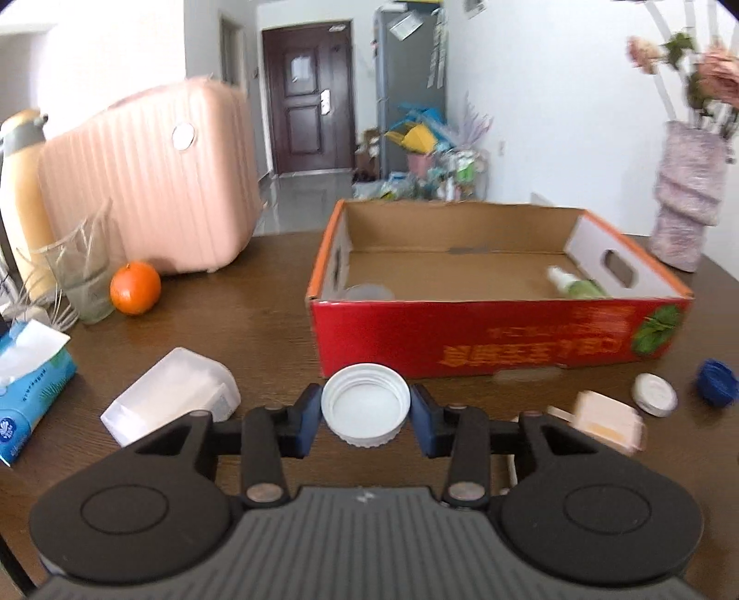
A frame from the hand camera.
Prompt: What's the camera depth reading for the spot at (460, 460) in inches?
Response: 2.8

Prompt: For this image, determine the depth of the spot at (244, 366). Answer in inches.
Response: 10.4

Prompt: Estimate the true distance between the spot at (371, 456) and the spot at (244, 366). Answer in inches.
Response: 5.1

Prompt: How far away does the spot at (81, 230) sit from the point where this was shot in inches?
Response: 11.9

